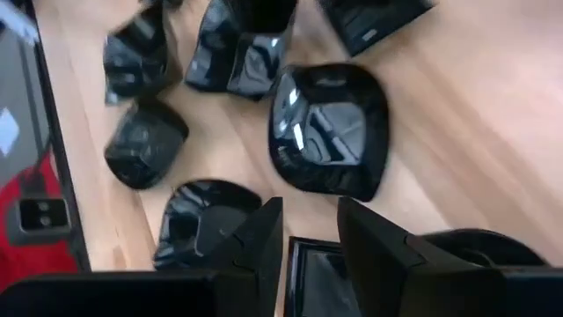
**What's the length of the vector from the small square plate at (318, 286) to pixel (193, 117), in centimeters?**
around 18.5 cm

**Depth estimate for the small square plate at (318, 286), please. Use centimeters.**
around 18.1 cm

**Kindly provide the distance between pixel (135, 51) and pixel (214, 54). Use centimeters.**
around 11.0 cm

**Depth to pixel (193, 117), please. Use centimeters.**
around 27.1 cm

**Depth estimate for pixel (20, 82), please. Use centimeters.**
around 43.0 cm

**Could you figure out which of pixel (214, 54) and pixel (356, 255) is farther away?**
pixel (214, 54)

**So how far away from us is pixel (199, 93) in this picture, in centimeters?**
around 27.3 cm

